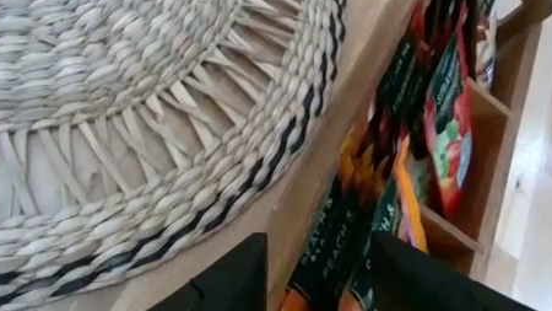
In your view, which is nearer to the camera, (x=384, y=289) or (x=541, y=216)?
(x=384, y=289)

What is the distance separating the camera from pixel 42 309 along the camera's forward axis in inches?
5.34

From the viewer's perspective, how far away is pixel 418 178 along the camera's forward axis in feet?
0.492

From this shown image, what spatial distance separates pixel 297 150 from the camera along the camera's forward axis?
0.647 feet

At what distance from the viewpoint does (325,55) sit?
0.740 feet

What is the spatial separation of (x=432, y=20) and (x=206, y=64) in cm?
10.5

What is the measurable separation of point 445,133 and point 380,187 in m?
0.045

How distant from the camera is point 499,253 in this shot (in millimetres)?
223

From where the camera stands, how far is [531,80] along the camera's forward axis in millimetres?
301

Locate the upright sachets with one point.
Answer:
(382,226)

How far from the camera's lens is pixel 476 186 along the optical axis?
0.576 ft

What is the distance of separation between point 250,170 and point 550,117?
245mm

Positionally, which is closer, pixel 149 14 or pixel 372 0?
pixel 149 14

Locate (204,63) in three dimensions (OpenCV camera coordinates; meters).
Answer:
(-0.035, -0.044, 0.197)

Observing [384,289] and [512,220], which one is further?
[512,220]

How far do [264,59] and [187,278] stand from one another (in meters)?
0.115

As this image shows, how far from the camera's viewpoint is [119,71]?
0.177m

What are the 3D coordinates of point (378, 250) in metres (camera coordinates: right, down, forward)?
(0.025, 0.023, 0.095)
